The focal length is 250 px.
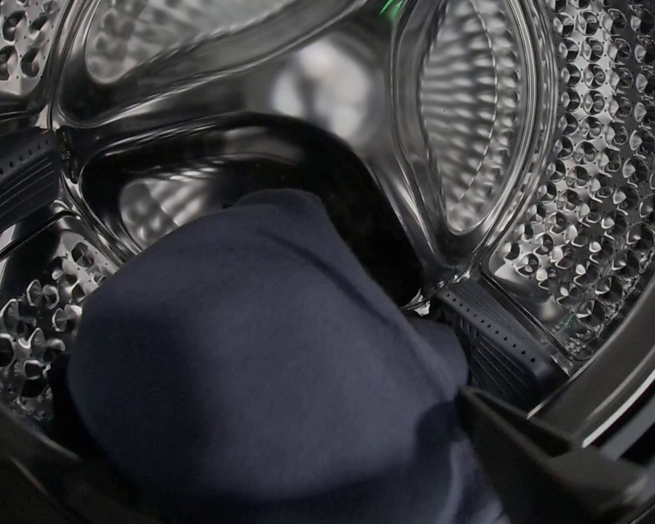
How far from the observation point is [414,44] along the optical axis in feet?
0.48

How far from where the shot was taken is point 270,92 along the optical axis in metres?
0.15

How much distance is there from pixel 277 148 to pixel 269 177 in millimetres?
24

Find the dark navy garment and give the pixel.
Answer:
[273,375]

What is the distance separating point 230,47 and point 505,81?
0.829ft

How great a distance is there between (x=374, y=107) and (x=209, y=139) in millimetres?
125

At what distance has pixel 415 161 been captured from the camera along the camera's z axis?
19.5 cm

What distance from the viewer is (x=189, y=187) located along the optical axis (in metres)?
0.20

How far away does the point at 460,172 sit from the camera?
225 mm

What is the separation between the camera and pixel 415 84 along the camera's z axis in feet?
0.53

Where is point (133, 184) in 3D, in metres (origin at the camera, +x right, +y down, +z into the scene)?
(-0.170, -0.066, 0.185)

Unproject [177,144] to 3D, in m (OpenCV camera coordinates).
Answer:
(-0.118, -0.090, 0.171)

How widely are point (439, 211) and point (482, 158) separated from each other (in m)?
0.08

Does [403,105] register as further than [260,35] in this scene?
Yes

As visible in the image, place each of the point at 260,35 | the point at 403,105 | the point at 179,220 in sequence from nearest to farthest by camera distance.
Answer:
the point at 260,35, the point at 403,105, the point at 179,220

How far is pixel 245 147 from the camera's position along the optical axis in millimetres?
177

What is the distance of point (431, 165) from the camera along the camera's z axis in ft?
0.67

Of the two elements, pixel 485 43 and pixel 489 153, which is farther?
pixel 489 153
